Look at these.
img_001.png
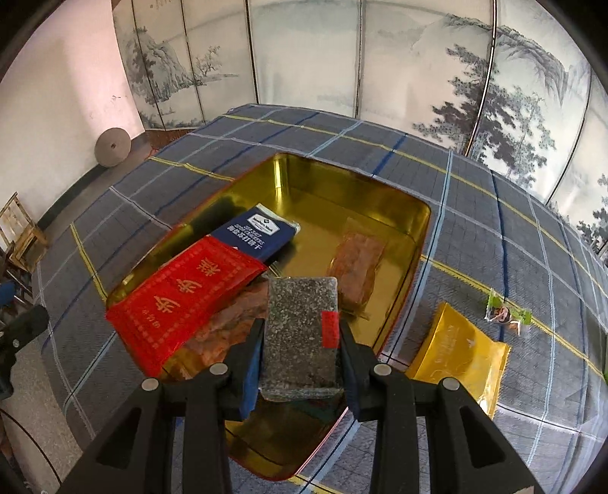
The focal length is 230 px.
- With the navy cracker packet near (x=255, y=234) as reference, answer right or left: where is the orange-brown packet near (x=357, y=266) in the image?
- Right.
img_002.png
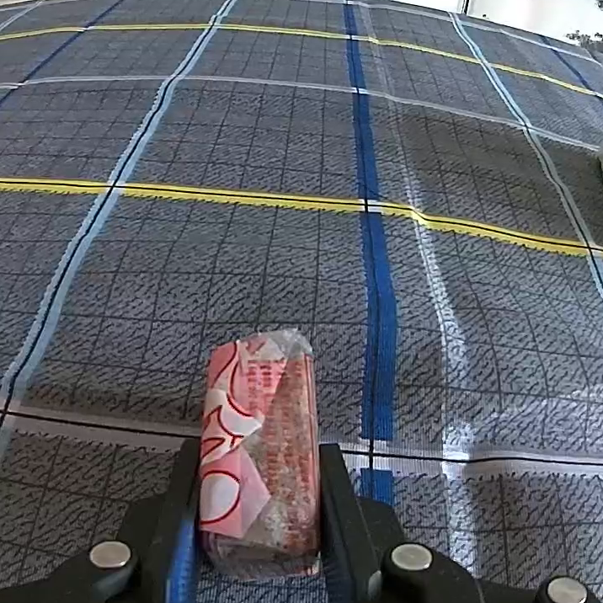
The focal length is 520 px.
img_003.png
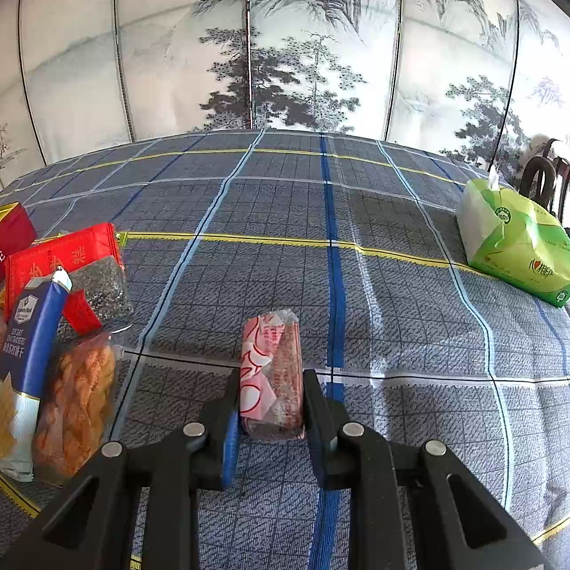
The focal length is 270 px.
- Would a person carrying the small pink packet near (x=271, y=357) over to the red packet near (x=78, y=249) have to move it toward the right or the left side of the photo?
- Left.
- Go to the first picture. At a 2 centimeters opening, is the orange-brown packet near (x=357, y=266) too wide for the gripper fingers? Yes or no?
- Yes.
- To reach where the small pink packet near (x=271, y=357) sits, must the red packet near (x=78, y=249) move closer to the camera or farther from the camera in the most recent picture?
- Closer.
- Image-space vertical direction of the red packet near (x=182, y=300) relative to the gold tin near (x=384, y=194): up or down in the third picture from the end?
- Down.
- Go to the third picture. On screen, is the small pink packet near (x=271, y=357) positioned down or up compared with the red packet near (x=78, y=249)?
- Down.
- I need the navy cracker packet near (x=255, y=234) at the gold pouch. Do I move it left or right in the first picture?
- Right.
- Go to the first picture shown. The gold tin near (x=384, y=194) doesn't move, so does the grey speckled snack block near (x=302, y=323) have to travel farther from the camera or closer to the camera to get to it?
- Farther.
